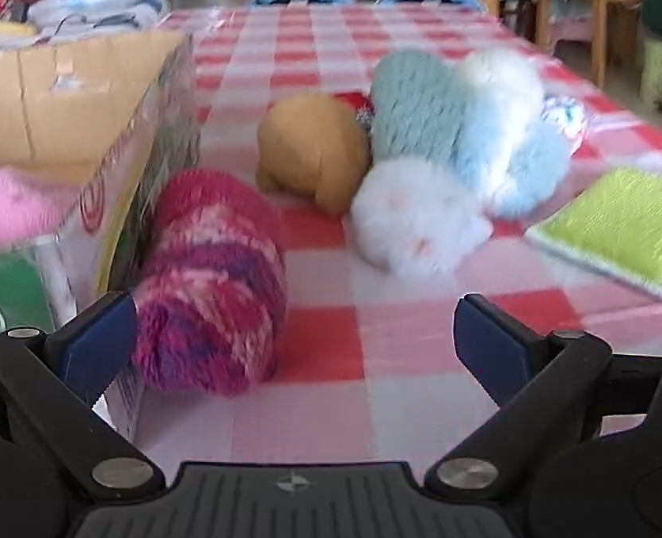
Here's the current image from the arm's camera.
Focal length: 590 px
Query: By what amount is the point at column 294, row 268 deeper than the checked tablecloth near column 397, row 357? Don't guess: give missing if it isn't shown.
Result: 5.1 cm
